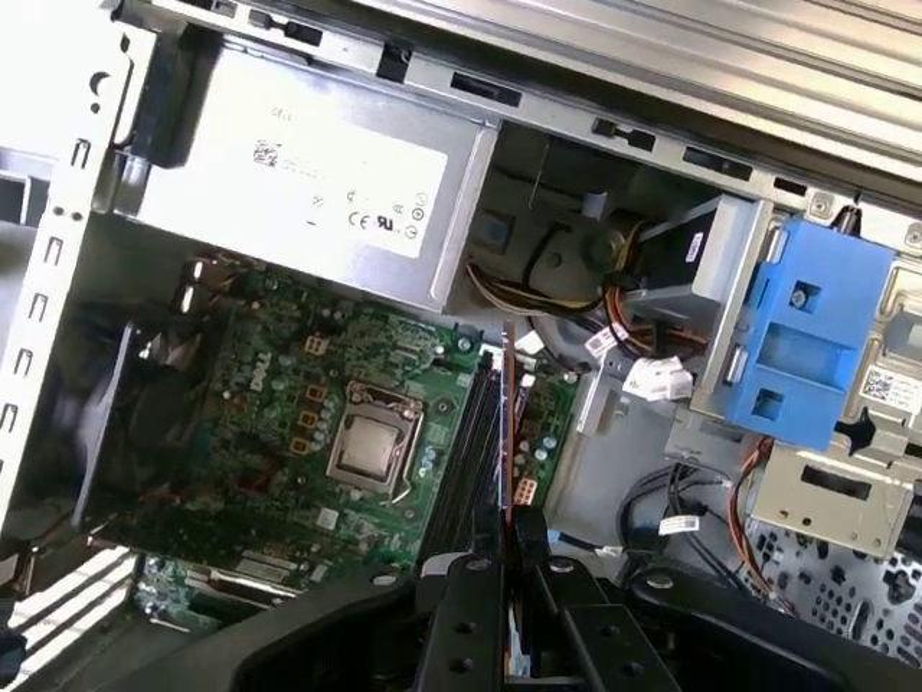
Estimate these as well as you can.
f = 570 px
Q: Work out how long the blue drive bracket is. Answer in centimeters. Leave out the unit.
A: 8.0
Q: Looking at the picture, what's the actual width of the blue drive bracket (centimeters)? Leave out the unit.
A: 4.6
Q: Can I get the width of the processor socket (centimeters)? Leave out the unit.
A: 5.0
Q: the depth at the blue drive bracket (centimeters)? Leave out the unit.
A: 21.7
